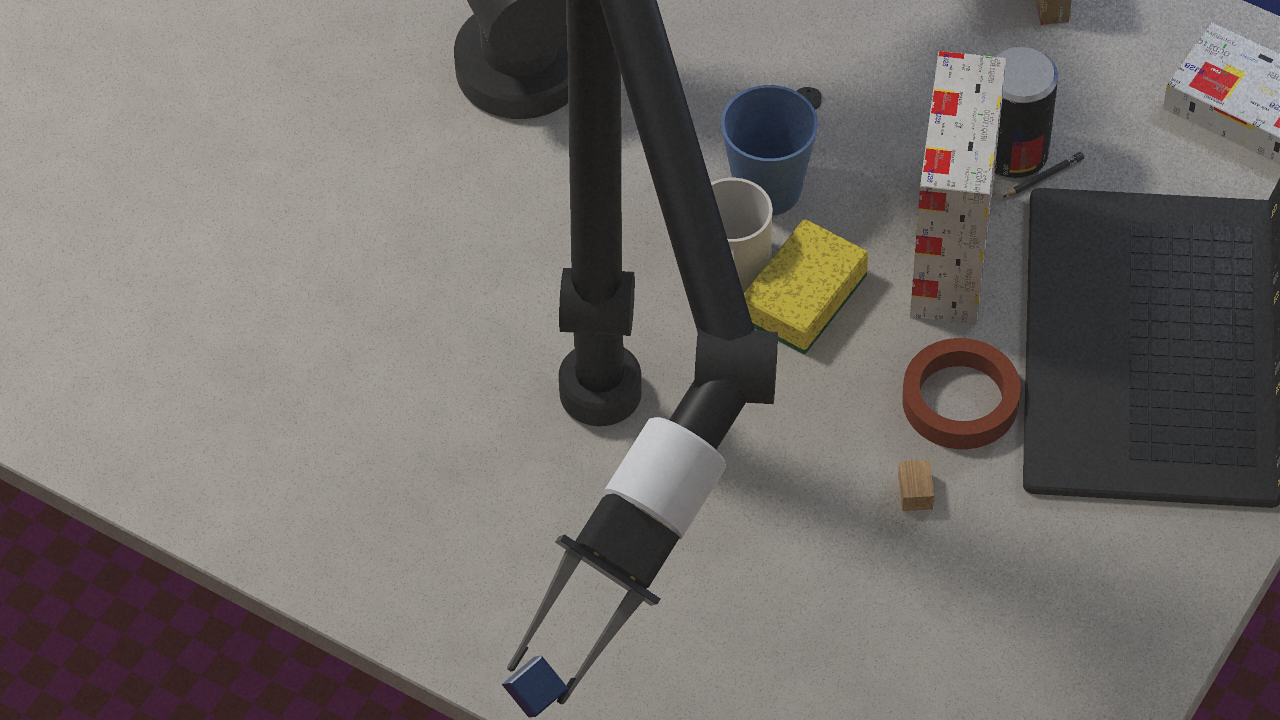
1. depth of the laptop at (1153, 347)
Answer in meters. A rough figure will do.
3.4
2. Identify the one closer to the camera: the pencil at (1045, 174) or the cube at (535, 686).
cube
3. From the camera's point of view, is the surface at (361, 615) or the surface at (251, 644) farther away?
surface at (251, 644)
4. I need the actual distance from the laptop at (1153, 347) to the cube at (535, 686), not the on-screen one. Answer in meters. A rough figure will do.
0.8
5. Estimate the camera's range to the surface at (573, 87). Answer in meters. A rough figure will do.
3.1
6. distance the surface at (1052, 209) and the surface at (730, 182)
Answer in meters. A rough figure will do.
0.3
7. Does the surface at (1052, 209) fall at a range of less than 6m from the camera?
Yes
